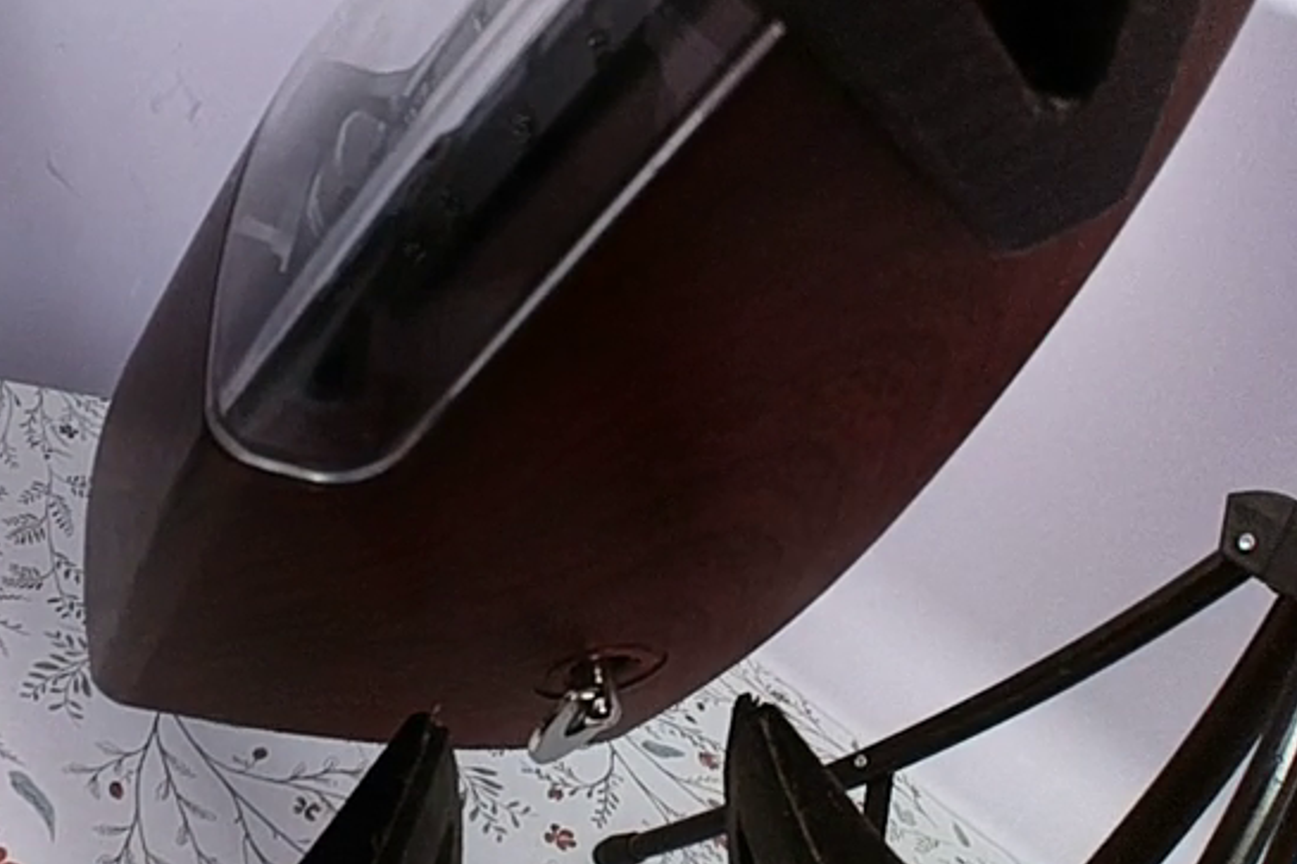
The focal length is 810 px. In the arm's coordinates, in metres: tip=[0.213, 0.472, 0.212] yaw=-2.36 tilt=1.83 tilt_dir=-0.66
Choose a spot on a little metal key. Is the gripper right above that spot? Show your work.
Little metal key: at (579, 712)
Spot straight below the gripper: (591, 743)
Error right in the picture ≈ 0.000 m
Error up in the picture ≈ 0.010 m
Picture right, in the arm's axes = (cos(yaw), sin(yaw)) = (cos(-2.36), sin(-2.36)) = (-0.710, -0.704)
Picture up, in the arm's axes = (-sin(yaw), cos(yaw)) = (0.704, -0.710)
Move = error right * picture right + error up * picture up = 0.000 * (-0.710, -0.704) + 0.010 * (0.704, -0.710) = (0.007, -0.007) m
Target = tip + move = (0.213, 0.472) + (0.007, -0.007) = (0.220, 0.465) m
Distance to move = sqrt(0.007^2 + (-0.007)^2) = 0.010 m
Lined up (within 0.02 m)? 0.010 < 0.02, so yes
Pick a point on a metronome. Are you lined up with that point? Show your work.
Metronome: at (769, 427)
Spot straight below the gripper: (591, 743)
Error right in the picture ≈ -0.004 m
Error up in the picture ≈ -0.010 m (measured in the arm's xy plane; from this camera angle, the point appears above the landing spot)
Picture right, in the arm's axes = (cos(yaw), sin(yaw)) = (cos(-2.36), sin(-2.36)) = (-0.710, -0.704)
Picture up, in the arm's axes = (-sin(yaw), cos(yaw)) = (0.704, -0.710)
Move = error right * picture right + error up * picture up = -0.004 * (-0.710, -0.704) + (-0.010) * (0.704, -0.710) = (-0.004, 0.010) m
Target = tip + move = (0.213, 0.472) + (-0.004, 0.010) = (0.209, 0.482) m
Distance to move = sqrt((-0.004)^2 + 0.010^2) = 0.011 m
Lined up (within 0.02 m)? 0.011 < 0.02, so yes
